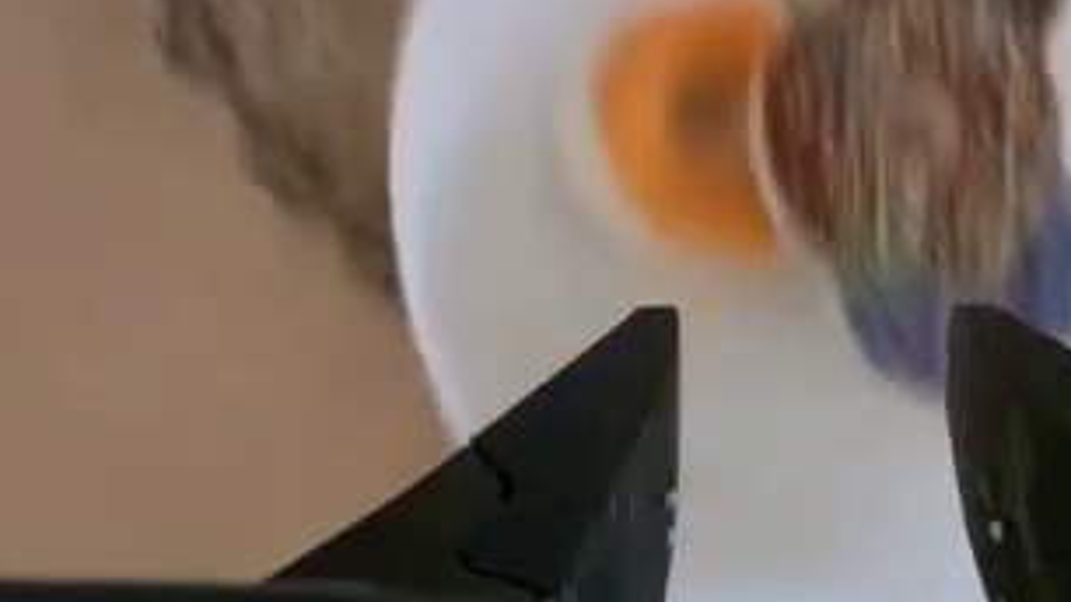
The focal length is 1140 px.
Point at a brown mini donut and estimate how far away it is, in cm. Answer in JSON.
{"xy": [911, 124], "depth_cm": 16.8}
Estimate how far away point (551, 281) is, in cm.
18.6
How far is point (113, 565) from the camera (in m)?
0.202
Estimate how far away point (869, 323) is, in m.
0.178
